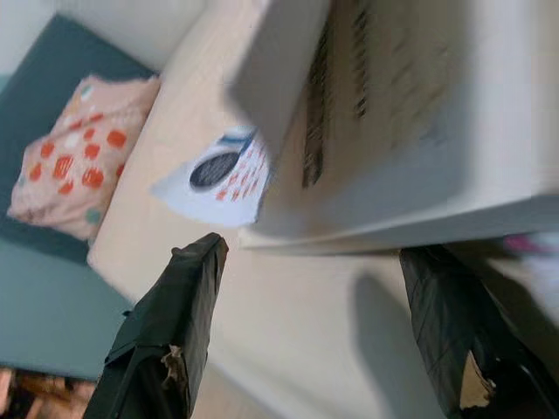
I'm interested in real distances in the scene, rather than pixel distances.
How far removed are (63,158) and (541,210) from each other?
1.362 m

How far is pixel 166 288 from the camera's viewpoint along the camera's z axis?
74 millimetres

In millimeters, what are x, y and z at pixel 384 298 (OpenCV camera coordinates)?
(39, 36, 132)

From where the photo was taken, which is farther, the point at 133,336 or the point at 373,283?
the point at 373,283

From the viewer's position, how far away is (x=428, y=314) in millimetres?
81

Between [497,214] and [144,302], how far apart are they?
0.071m

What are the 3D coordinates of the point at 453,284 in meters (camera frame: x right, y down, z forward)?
(0.037, 0.017, 0.076)

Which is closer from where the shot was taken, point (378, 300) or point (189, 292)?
point (189, 292)

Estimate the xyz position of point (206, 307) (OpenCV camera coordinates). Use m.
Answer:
(-0.017, 0.024, 0.082)

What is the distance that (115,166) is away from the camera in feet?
3.880

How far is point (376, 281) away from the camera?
14.0 centimetres

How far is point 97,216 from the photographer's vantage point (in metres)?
1.163

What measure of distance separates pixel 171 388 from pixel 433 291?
2.27 inches

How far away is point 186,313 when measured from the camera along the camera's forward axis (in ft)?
0.228

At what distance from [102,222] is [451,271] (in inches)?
49.22

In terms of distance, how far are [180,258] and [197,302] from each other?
15 mm

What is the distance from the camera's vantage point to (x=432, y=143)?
0.281 feet

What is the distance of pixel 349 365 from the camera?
134mm

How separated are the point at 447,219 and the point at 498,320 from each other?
22 mm

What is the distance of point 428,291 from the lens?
0.268ft
